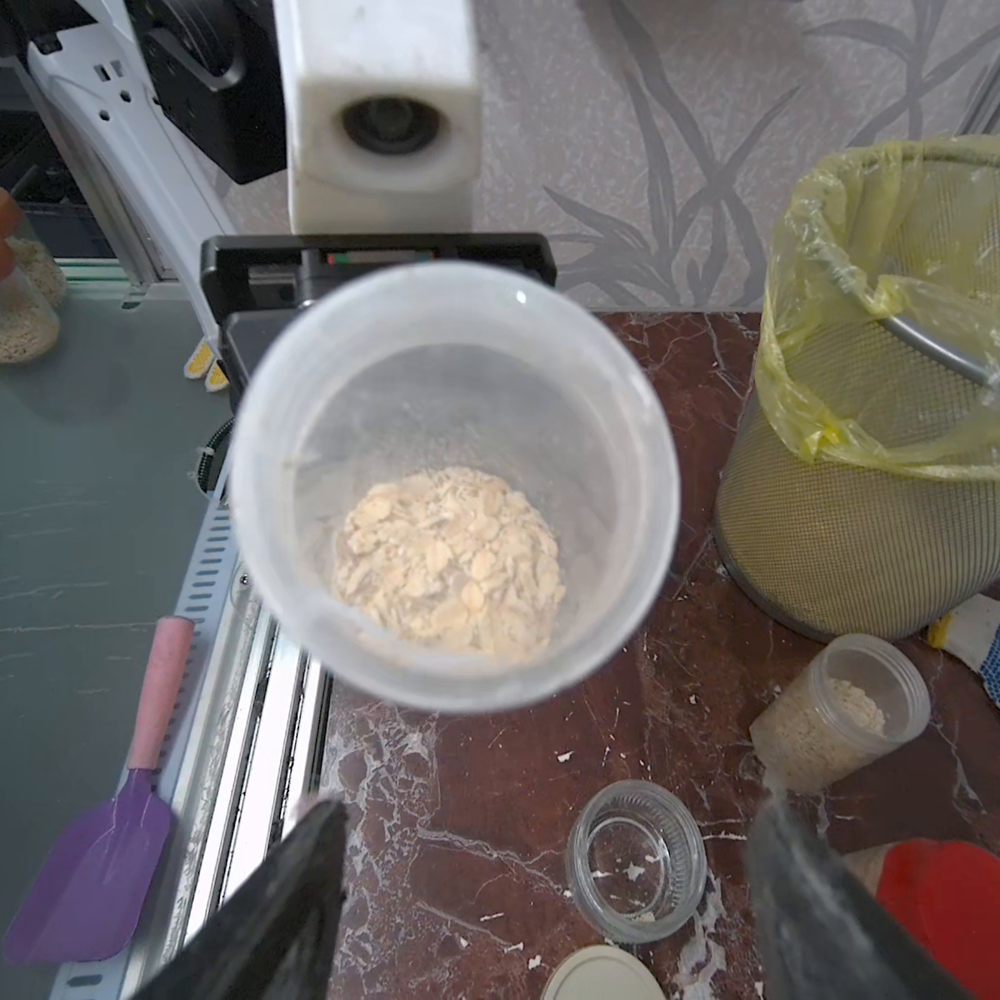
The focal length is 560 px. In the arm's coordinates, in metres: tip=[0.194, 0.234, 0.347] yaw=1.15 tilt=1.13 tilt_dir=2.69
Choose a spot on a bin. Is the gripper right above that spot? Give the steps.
Bin: at (975, 519)
Spot straight below the gripper: (504, 937)
Error right in the image ≈ 0.272 m
Error up in the image ≈ 0.190 m
Image right, in the arm's axes = (cos(yaw), sin(yaw)) = (cos(1.15), sin(1.15)) = (0.408, 0.913)
Image up, in the arm's axes = (-sin(yaw), cos(yaw)) = (-0.913, 0.408)
Move = error right * image right + error up * image up = 0.272 * (0.408, 0.913) + 0.190 * (-0.913, 0.408) = (-0.062, 0.326) m
New position = tip + move = (0.194, 0.234) + (-0.062, 0.326) = (0.132, 0.560) m
Distance to move = sqrt((-0.062)^2 + 0.326^2) = 0.332 m
Lined up (within 0.02 m)? 0.332 >= 0.02, so no
